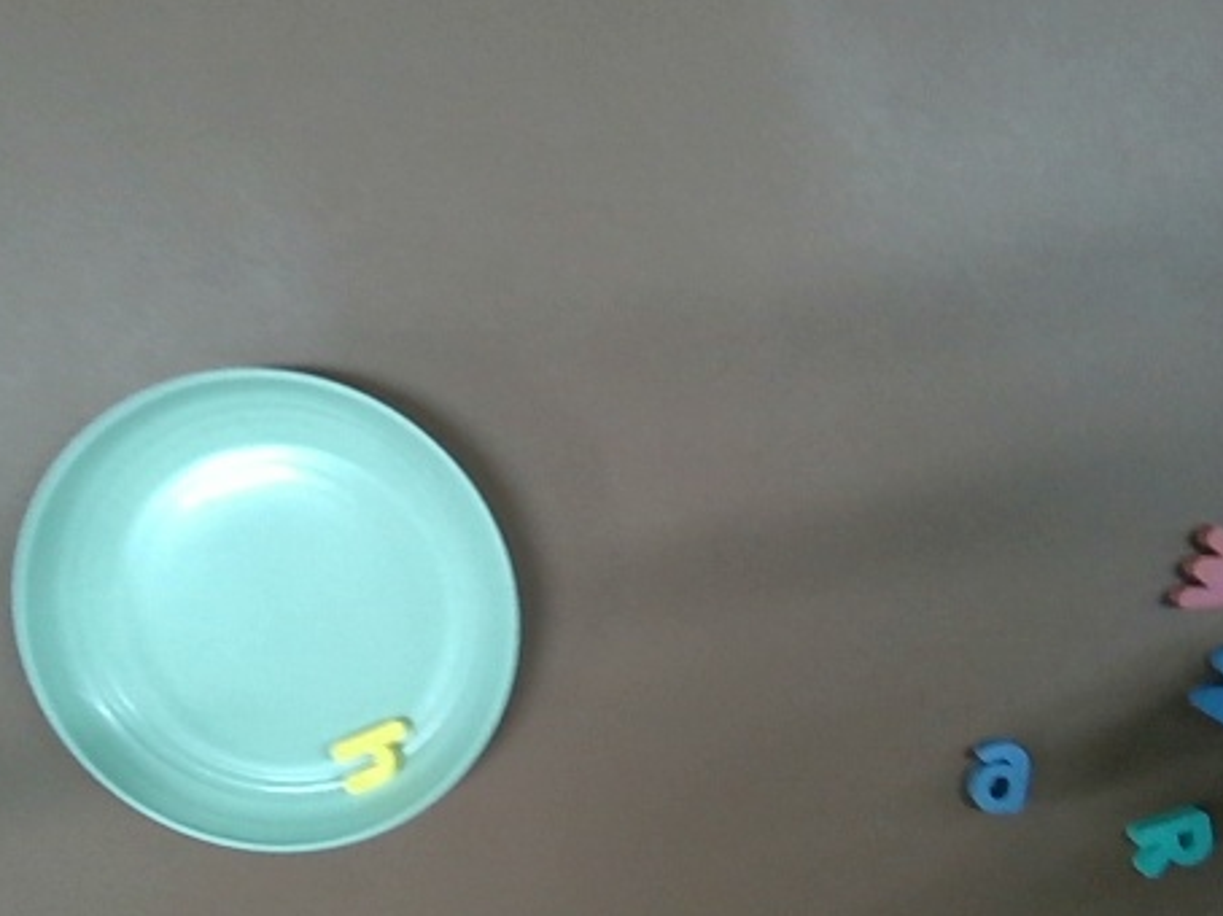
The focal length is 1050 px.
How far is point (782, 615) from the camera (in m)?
0.447
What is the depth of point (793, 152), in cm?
39.9
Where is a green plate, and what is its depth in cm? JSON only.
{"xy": [268, 618], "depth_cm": 43.6}
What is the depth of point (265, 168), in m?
0.395
